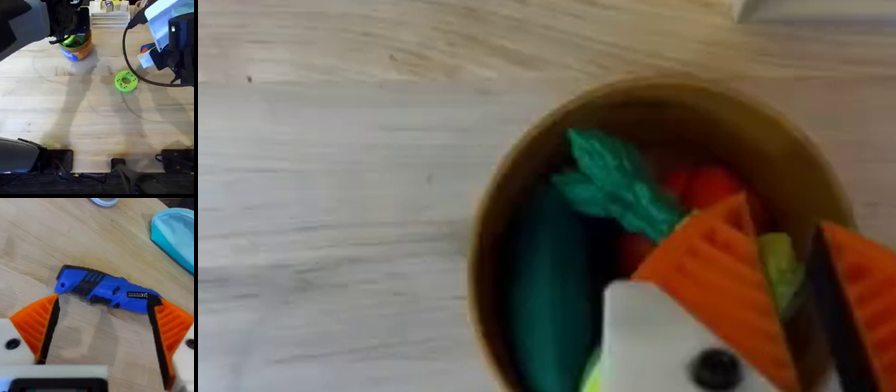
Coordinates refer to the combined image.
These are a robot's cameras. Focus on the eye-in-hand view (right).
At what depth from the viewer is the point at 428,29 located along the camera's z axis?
1.171 feet

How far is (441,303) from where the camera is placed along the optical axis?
33.0 cm

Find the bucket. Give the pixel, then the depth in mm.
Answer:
[508, 194], 253 mm

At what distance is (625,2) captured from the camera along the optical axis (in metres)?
0.355

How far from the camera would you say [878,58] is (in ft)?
1.124

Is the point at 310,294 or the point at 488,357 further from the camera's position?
the point at 310,294

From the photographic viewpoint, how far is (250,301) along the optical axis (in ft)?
1.098

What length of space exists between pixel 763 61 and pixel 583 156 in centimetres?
15.1

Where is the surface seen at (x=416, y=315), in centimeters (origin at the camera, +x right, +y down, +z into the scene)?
(-6.2, 5.7, 33.0)

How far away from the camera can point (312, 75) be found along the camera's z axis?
35.5 centimetres

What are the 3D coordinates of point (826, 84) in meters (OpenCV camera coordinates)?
(0.145, -0.058, 0.341)

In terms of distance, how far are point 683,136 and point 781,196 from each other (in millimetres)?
47

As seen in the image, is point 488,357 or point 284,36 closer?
point 488,357

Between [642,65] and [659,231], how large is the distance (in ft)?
0.426

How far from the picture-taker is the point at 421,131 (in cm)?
34.7

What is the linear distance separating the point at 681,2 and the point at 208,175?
0.829 ft

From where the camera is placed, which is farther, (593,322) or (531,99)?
(531,99)

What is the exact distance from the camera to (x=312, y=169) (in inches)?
13.60
